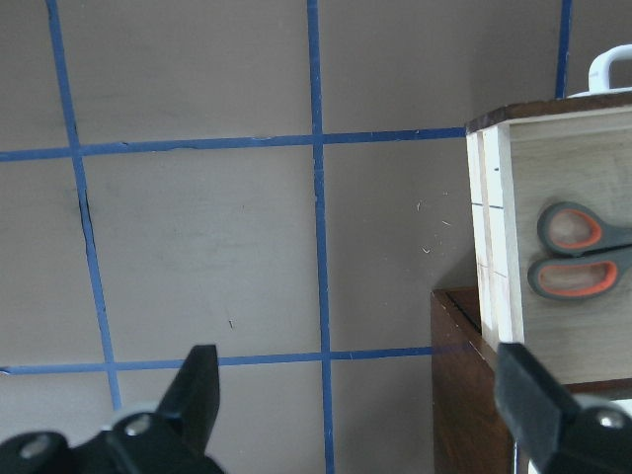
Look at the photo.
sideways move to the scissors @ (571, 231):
17.6 centimeters to the right
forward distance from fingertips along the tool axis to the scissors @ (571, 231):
20.7 centimeters
